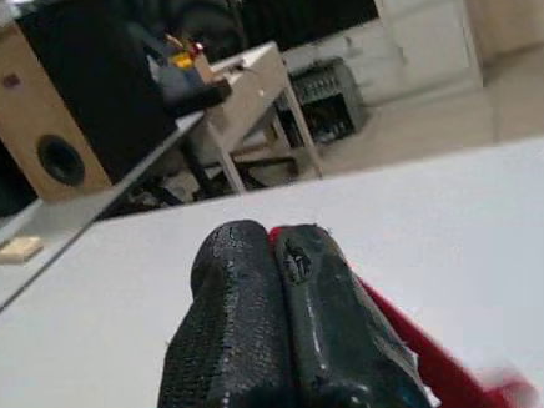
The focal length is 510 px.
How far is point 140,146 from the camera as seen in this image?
3.207 ft

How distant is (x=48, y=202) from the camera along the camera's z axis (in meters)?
0.995

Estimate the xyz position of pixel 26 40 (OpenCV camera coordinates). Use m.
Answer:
(-0.407, -0.272, 0.798)

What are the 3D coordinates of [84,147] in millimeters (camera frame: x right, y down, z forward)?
(-339, -101, 878)

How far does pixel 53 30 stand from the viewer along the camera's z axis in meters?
0.836

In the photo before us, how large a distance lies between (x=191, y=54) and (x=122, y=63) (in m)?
0.311

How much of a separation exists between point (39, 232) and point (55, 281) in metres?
0.231

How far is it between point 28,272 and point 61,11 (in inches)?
18.22

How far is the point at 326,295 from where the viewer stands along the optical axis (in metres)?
0.070

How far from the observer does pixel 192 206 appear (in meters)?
0.707

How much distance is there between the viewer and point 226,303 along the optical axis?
67 millimetres

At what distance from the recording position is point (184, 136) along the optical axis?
42.53 inches

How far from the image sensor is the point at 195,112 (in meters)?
1.156

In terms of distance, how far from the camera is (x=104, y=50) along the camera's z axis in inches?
36.50

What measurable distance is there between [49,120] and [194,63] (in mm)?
484

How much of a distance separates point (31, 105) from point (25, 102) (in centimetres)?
1.4

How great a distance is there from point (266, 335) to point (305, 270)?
15 mm

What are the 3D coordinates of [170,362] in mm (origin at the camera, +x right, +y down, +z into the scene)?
(-14, 21, 66)
